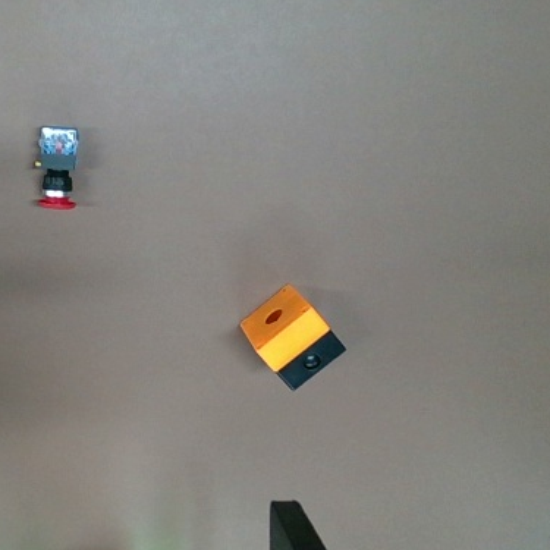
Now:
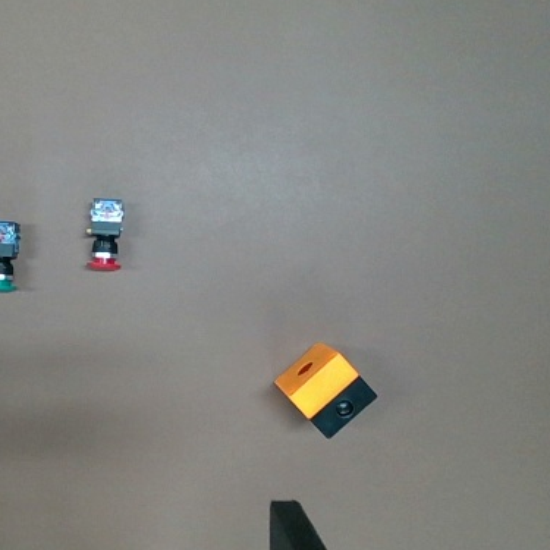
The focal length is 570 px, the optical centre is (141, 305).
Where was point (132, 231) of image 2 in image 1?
[88, 161]
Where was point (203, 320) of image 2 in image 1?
[166, 261]
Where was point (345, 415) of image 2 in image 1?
[312, 368]
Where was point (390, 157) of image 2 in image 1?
[385, 81]
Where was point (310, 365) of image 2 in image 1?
[279, 314]
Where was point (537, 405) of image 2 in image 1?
[494, 344]
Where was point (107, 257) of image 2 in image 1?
[60, 196]
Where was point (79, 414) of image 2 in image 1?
[33, 359]
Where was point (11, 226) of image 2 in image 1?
out of view
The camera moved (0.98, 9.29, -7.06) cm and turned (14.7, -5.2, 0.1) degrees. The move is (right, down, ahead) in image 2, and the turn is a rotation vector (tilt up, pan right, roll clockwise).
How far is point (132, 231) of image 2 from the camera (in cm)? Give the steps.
Same point in image 1: (88, 161)
Lens distortion: small
Corrected for the turn = (88, 161) rotated by (-14.7, 5.2, -0.1) degrees = (141, 311)
Parallax in y = 311 − 231 = 80 px
Pixels from centre = 311 − 305 = 6 px
Depth = (focal length × move down − pixels from centre × move ahead) ÷ parallax = (570 × 9.29 − 6 × (-7.06)) ÷ 80 = (5295.3 − (-42.36)) ÷ 80 = 5337.66 ÷ 80 = 66.7 cm
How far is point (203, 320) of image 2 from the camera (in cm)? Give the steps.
Same point in image 1: (166, 261)
Lens distortion: small
Corrected for the turn = (166, 261) rotated by (-14.7, 5.2, -0.1) degrees = (219, 409)
Parallax in y = 409 − 320 = 89 px
Pixels from centre = 409 − 305 = 104 px
Depth = (focal length × move down − pixels from centre × move ahead) ÷ parallax = (570 × 9.29 − 104 × (-7.06)) ÷ 89 = (5295.3 − (-734.24)) ÷ 89 = 6029.54 ÷ 89 = 67.7 cm
